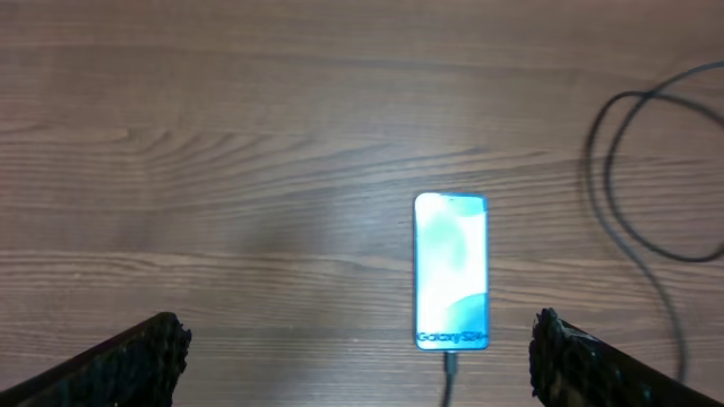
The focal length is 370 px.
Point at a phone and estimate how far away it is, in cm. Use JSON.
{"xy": [450, 214], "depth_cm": 38.1}
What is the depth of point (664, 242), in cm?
41.2
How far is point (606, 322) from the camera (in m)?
0.396
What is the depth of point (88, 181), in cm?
35.7
